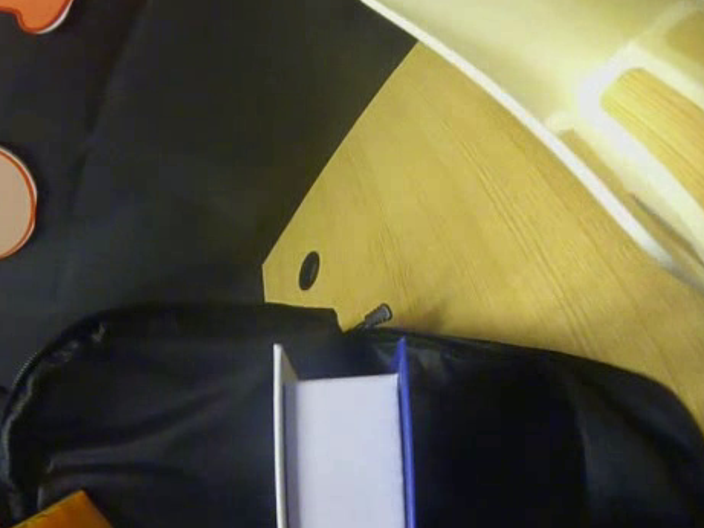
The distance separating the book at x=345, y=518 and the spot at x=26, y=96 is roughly 57.2 cm.
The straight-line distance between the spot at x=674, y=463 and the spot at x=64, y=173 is 67.3 cm.
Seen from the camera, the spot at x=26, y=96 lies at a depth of 43.4 cm.
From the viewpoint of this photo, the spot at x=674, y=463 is 17.5 cm away.
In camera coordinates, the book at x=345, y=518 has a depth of 10.6 cm.
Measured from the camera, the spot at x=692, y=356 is 20.4 cm away.
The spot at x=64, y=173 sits 54.0 cm from the camera.
